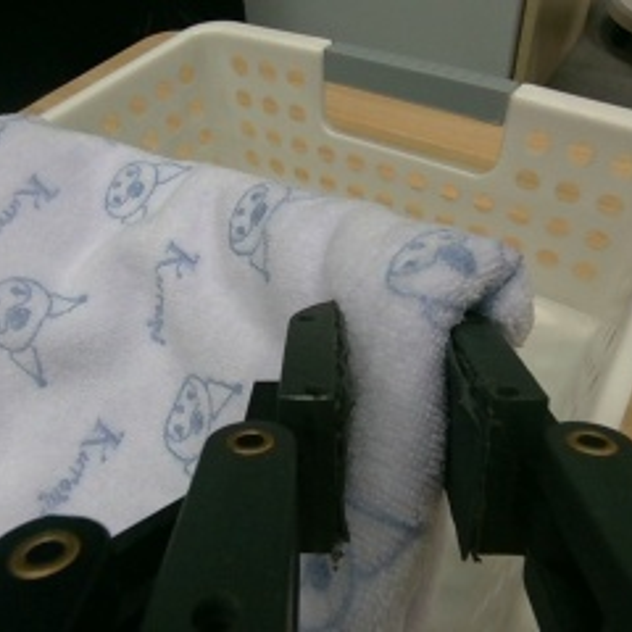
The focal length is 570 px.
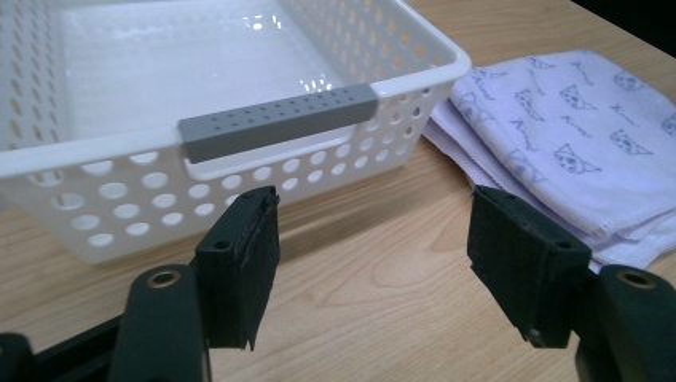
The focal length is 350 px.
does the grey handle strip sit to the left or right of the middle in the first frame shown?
right
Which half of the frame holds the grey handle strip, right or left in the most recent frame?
left
